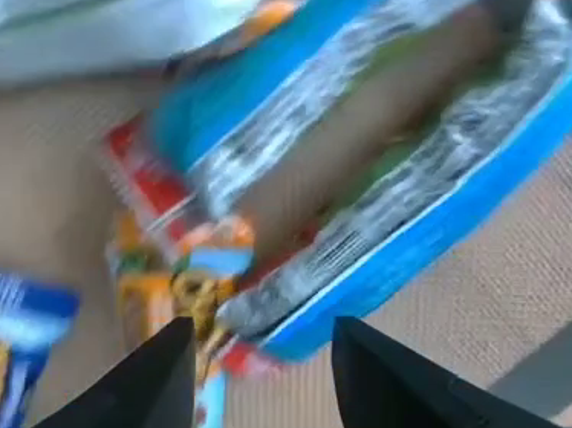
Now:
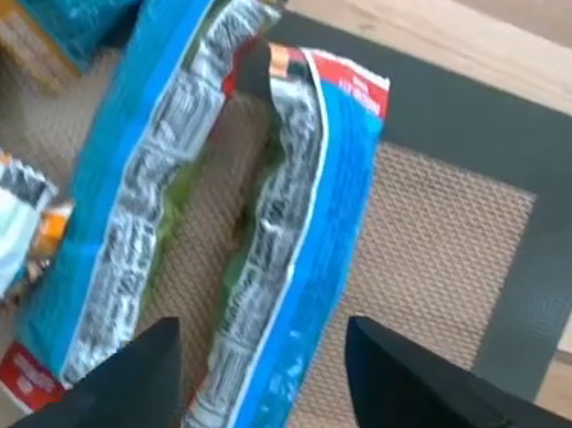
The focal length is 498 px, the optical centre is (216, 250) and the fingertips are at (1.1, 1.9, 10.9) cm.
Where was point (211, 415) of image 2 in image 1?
[302, 281]
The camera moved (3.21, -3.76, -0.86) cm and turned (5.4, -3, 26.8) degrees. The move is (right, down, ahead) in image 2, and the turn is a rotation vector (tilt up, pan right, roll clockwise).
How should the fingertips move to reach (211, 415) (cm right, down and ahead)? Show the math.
Same point in image 1: (302, 281)
Lens distortion: small
Without the rotation = (302, 281) rotated by (-5.4, 3, -26.8) degrees = (345, 278)
Parallax in y = 278 - 415 = -137 px
Pixels from centre = 278 - 250 = 28 px
Depth = (focal length × move down - pixels from centre × move ahead) / parallax = (498 × (-3.76) - 28 × (-0.86)) / (-137) = (-1872.48 - (-24.08)) / (-137) = -1848.4 / (-137) = 13.5 cm
Right of the camera = (x - centre x) × depth / focal length = (211 - 216) × 13.5 / 498 = -0.1 cm
Down from the camera = (y - centre y) × depth / focal length = (415 - 250) × 13.5 / 498 = 4.5 cm
Offset = (right, down, depth) - fingertips = (-0.1, 4.5, 13.5) - (1.1, 1.9, 10.9) = (-1.2, 2.6, 2.6) cm
Would closing now pinch that exact spot? no
